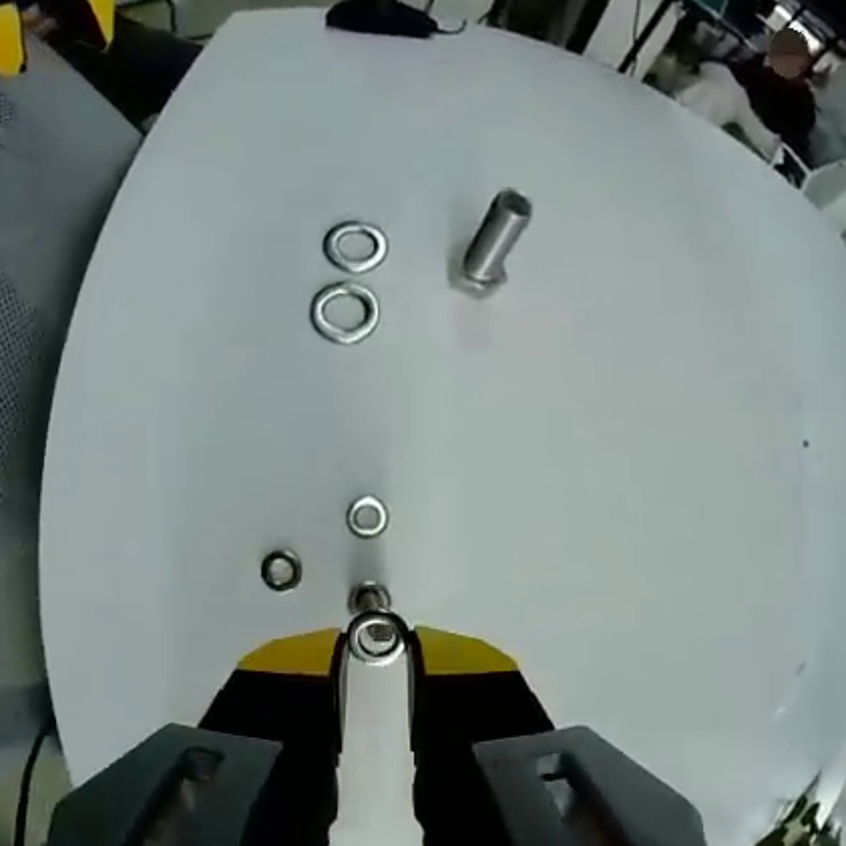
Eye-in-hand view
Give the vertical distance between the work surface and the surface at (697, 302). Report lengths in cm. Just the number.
0.0
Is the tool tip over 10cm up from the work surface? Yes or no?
No.
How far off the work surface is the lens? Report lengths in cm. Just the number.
20.3
